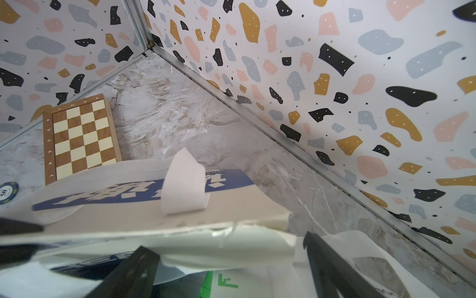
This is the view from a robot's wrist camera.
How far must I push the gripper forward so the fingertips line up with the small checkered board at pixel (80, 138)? ~0.251 m
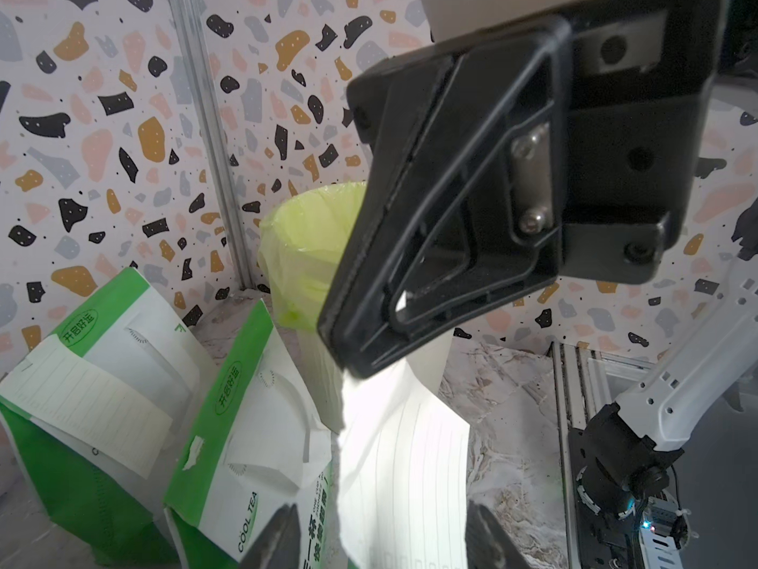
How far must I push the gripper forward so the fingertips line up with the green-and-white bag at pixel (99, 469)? ~0.173 m
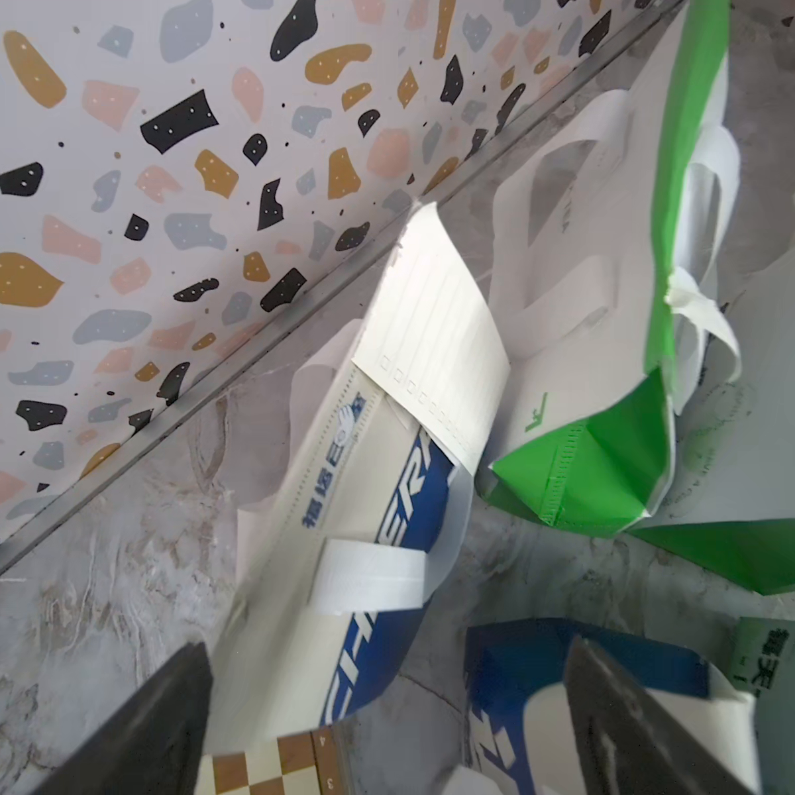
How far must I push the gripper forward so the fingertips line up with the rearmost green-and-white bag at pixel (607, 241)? ~0.161 m
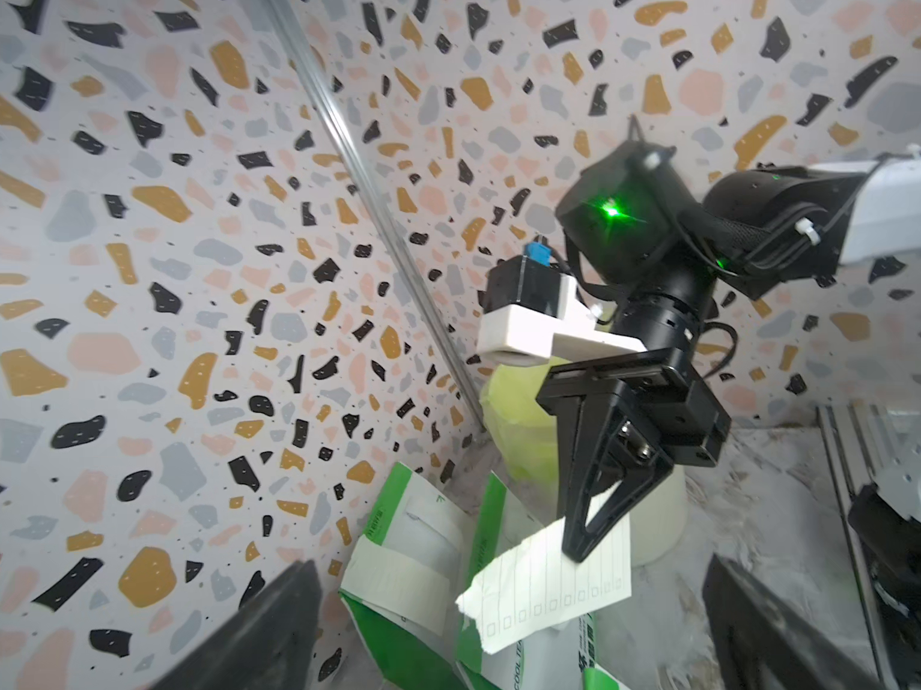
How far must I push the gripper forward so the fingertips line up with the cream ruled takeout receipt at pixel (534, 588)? ~0.072 m
